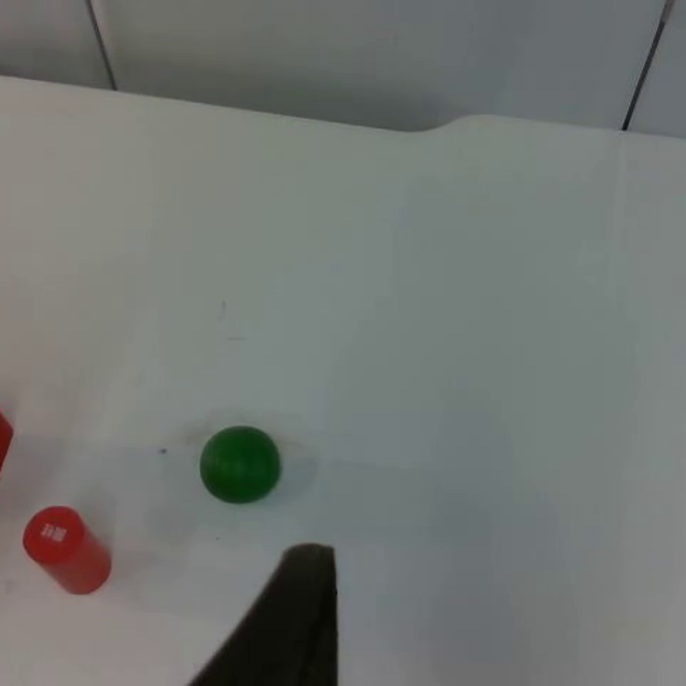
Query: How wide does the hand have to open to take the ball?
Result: around 4.6 cm
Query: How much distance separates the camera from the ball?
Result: around 47.6 cm
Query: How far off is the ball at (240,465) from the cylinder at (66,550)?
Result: around 9.8 cm
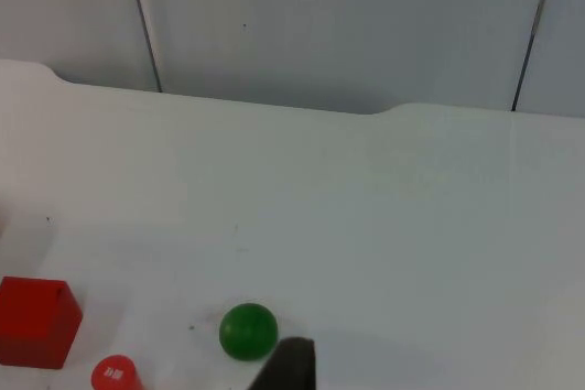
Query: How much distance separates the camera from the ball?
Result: around 50.4 cm
